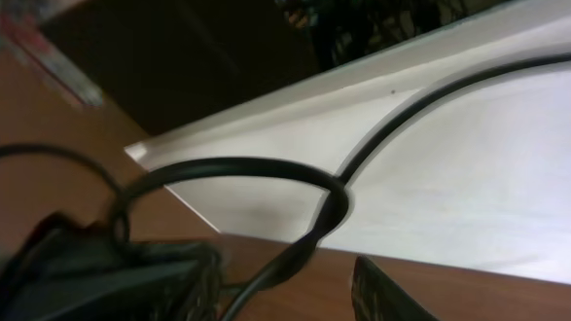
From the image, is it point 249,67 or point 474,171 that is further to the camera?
point 249,67

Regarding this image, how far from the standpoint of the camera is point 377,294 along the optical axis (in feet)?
0.227

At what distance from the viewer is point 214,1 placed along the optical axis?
1.048 metres

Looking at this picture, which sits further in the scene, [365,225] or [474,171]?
[365,225]

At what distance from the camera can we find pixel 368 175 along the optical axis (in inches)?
18.07

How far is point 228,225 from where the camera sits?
3.209 feet

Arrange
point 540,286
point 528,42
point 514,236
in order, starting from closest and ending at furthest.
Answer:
1. point 528,42
2. point 514,236
3. point 540,286

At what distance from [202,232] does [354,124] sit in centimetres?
80.4

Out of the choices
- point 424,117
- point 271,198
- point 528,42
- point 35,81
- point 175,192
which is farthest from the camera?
point 175,192

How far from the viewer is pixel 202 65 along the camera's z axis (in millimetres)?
1039

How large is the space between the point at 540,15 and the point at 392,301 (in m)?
0.296

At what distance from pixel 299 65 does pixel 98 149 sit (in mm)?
837

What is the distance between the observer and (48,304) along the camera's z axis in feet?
0.395

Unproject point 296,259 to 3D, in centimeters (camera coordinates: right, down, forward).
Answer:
(0.4, 4.0, 13.0)

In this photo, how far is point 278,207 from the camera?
27.52 inches

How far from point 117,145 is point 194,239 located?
37.4 centimetres

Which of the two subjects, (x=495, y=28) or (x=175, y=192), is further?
(x=175, y=192)

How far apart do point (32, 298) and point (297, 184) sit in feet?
1.543

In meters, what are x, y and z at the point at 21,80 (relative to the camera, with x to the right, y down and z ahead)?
(-0.645, -0.196, 0.763)

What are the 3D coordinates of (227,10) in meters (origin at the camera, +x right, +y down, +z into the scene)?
(-0.202, -0.521, 1.082)

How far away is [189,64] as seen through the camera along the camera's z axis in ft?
3.313

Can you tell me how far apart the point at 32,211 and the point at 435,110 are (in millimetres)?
869

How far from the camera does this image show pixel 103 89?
88.3 cm
